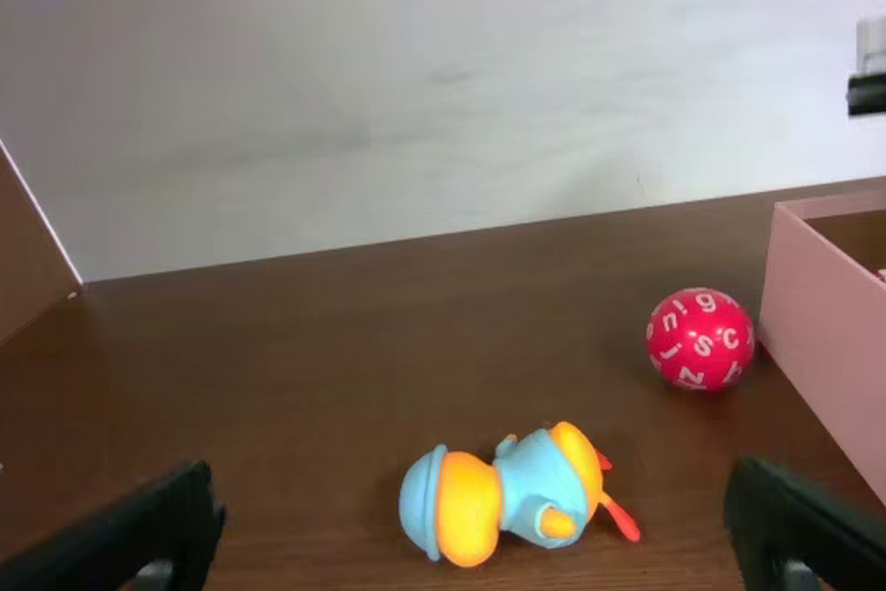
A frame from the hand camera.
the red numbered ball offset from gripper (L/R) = right by 5 inches
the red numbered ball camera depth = 13 inches
